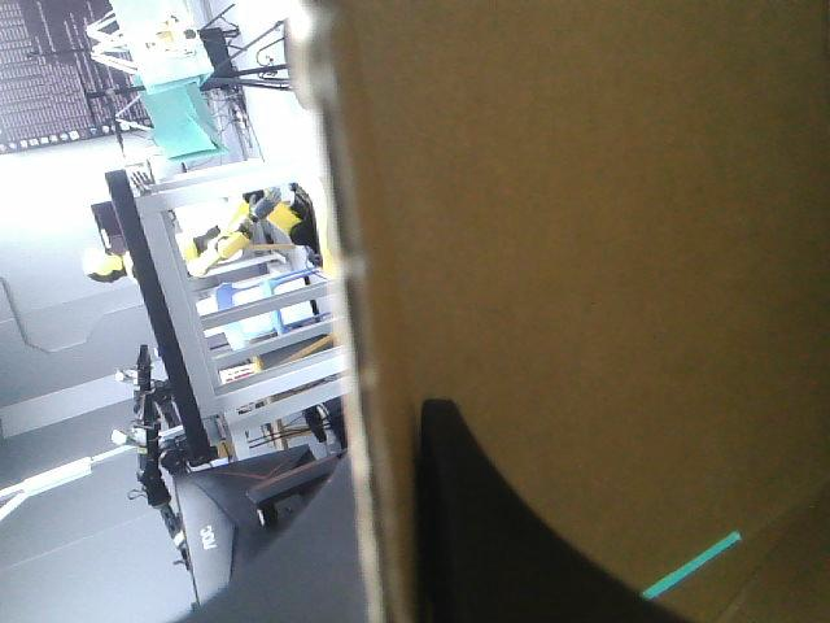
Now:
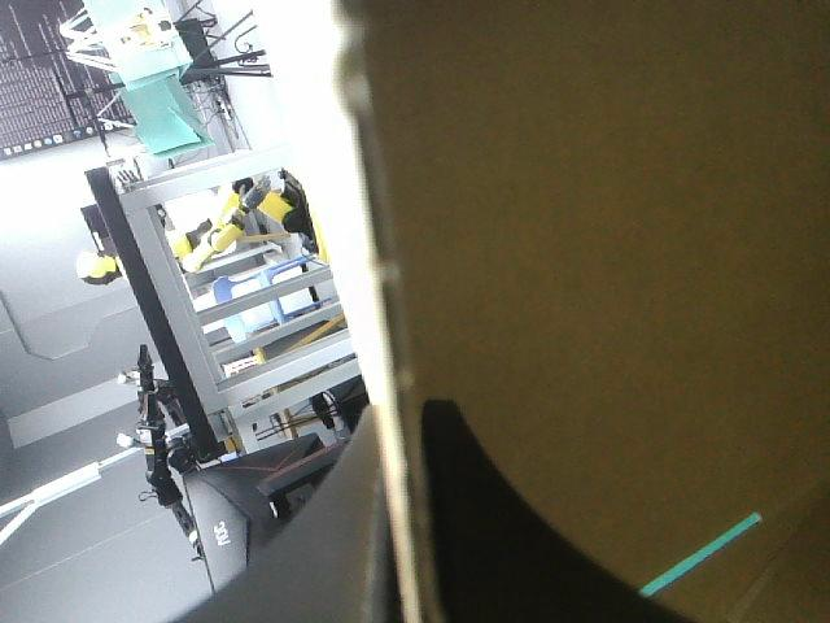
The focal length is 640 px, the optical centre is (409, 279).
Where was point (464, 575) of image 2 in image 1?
on the gripper
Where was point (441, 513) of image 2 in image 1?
on the gripper
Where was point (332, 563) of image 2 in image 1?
on the gripper
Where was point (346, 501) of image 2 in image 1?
on the gripper
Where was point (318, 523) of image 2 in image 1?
on the gripper
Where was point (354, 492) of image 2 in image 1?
on the gripper
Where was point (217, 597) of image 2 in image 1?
on the gripper
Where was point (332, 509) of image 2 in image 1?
on the gripper
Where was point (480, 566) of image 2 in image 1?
on the gripper
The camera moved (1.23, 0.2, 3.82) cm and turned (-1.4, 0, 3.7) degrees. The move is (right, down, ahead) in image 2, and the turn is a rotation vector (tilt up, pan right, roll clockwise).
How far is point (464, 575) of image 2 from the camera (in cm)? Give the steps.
Match in image 1: it moves with the camera, so can't triangulate
Depth: about 6.6 cm
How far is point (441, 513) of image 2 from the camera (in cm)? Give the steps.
Match in image 1: it moves with the camera, so can't triangulate
Depth: about 8.2 cm
